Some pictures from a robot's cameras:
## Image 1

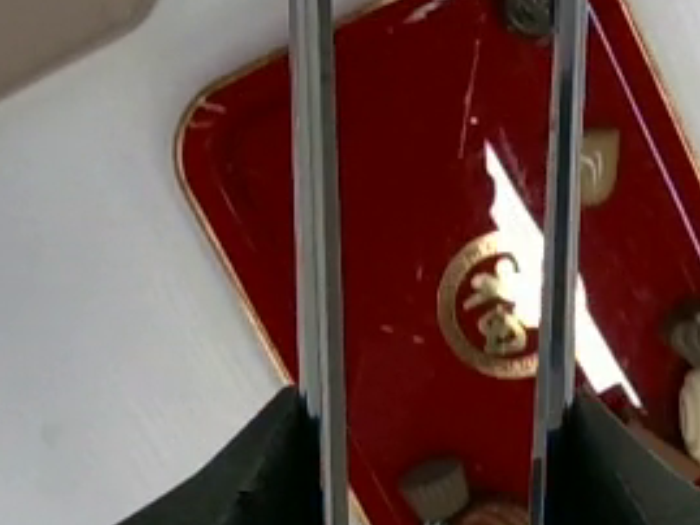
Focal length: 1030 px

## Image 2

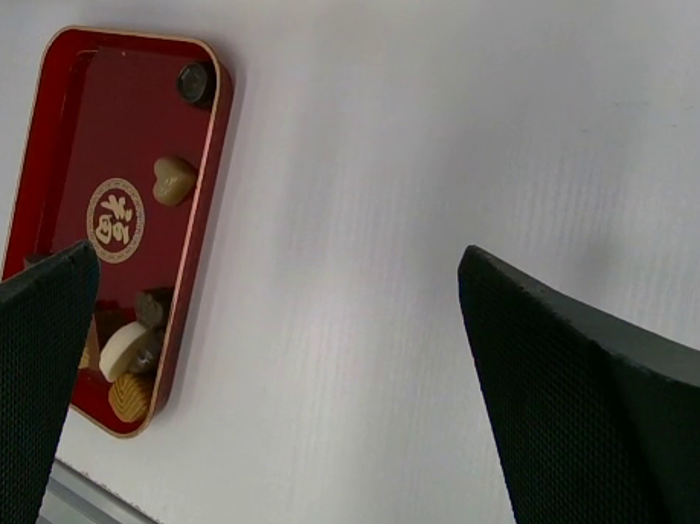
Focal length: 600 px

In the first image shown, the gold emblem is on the right.
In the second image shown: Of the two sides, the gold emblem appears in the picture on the left.
